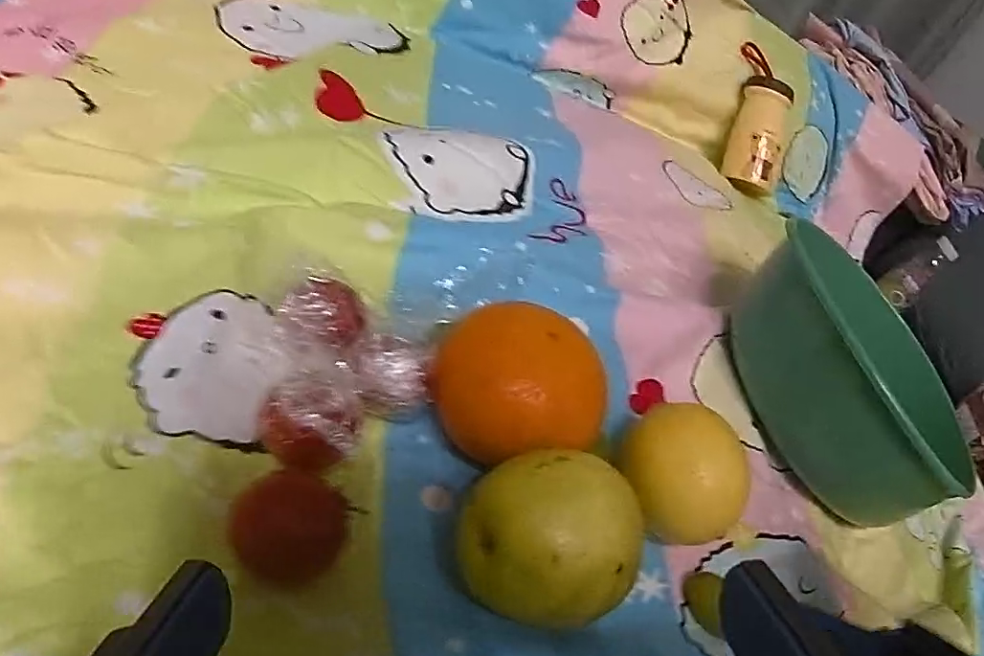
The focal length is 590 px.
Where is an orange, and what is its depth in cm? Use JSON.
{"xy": [520, 379], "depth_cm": 19.3}
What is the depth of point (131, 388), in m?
0.169
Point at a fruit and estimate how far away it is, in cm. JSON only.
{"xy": [552, 534], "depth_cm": 15.5}
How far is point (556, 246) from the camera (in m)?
0.315
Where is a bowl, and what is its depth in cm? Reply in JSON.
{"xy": [844, 392], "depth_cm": 24.5}
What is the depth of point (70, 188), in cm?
19.5
